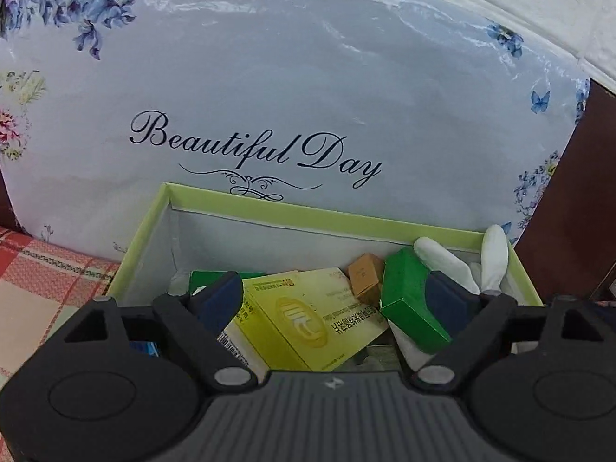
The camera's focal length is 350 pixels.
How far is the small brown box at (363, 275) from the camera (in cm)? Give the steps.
Physical size: about 3.8 cm
Endpoints: (360, 302), (367, 253)
Size in pixels = sqrt((367 - 360)^2 + (302 - 253)^2) = 49 px
Distance from the camera = focal length * physical size / size in pixels = 350 * 3.8 / 49 = 27.1 cm
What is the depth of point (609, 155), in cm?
24.4
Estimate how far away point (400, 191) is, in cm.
24.5
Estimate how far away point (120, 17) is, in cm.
16.1
